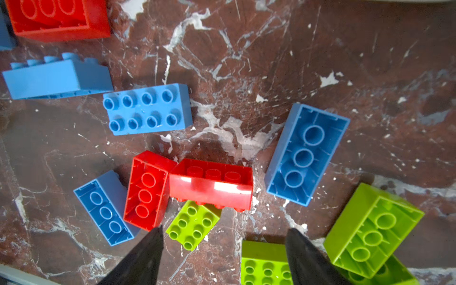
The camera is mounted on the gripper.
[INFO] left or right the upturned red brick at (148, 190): left
